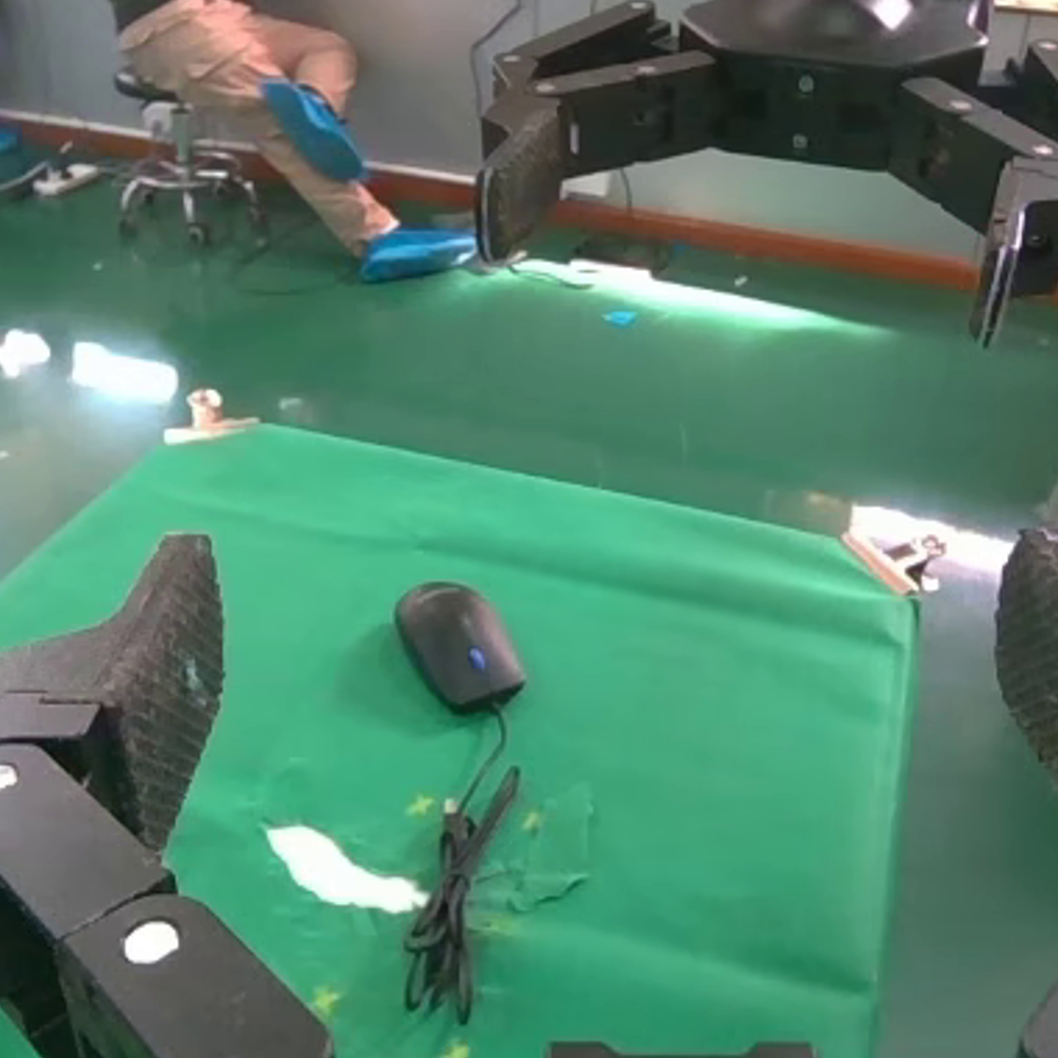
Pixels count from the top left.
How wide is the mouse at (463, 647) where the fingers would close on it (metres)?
~0.06 m
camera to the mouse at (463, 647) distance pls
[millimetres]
~721 mm
